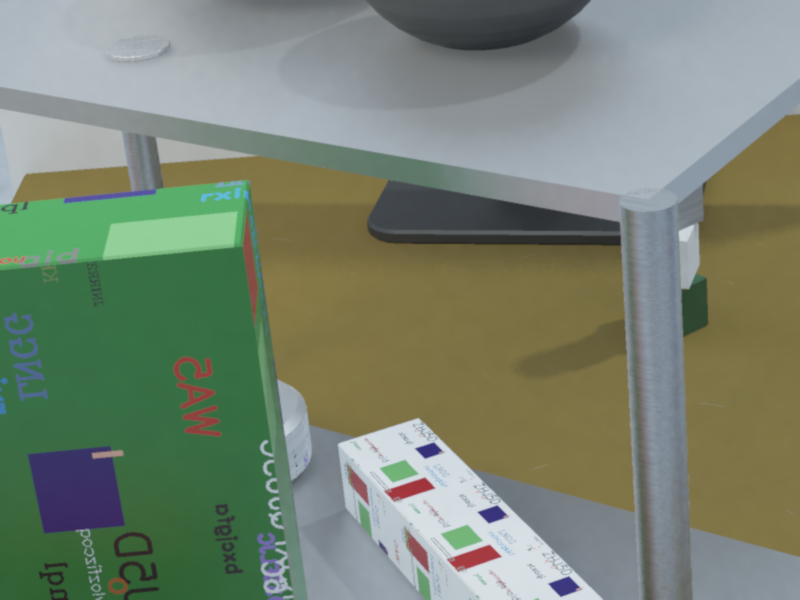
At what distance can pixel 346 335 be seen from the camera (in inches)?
48.52

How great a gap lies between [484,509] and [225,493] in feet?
1.00

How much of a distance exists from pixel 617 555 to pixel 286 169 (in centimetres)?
57.6

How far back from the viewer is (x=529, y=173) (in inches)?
25.31

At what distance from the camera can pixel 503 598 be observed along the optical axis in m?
0.89

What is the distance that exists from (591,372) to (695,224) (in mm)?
107

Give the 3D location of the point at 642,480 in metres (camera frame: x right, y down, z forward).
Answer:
(0.078, 0.058, 0.654)

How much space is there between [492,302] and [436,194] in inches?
6.09

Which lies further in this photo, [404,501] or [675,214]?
[404,501]

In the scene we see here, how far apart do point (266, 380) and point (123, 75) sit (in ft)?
0.53

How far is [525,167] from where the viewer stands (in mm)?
648

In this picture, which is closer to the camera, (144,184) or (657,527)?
(657,527)

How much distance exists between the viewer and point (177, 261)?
0.63 m

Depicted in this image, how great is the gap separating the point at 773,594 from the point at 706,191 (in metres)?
0.48

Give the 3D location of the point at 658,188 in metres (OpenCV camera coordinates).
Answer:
(0.079, -0.034, 0.623)

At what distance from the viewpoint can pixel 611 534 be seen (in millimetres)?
995

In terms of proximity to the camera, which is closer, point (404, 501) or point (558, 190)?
point (558, 190)

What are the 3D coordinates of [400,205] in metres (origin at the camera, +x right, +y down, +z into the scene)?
(0.000, -0.064, 1.375)

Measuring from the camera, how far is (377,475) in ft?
3.25

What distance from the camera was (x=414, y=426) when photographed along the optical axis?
102.9cm

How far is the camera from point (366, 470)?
0.99 meters

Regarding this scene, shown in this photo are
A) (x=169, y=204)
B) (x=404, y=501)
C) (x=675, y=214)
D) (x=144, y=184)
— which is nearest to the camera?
(x=675, y=214)

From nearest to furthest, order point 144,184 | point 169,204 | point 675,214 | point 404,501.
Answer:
point 675,214, point 169,204, point 404,501, point 144,184
